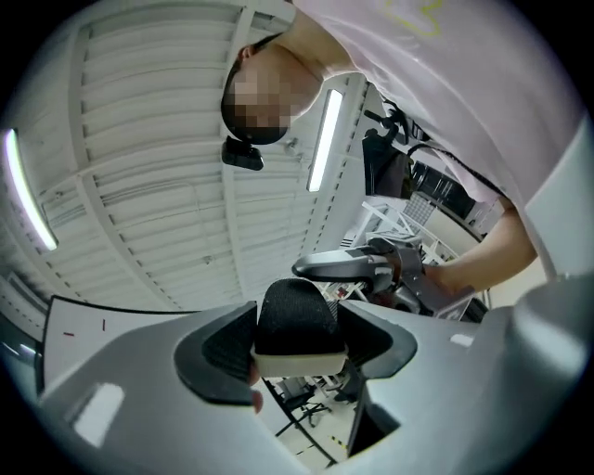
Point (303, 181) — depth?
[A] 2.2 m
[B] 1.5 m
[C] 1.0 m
[A]

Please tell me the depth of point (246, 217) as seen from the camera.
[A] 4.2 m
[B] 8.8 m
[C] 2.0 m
[C]

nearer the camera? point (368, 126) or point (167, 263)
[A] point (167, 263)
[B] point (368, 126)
[A]

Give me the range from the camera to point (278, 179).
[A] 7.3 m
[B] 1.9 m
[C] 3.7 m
[B]

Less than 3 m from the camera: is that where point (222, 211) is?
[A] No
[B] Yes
[B]

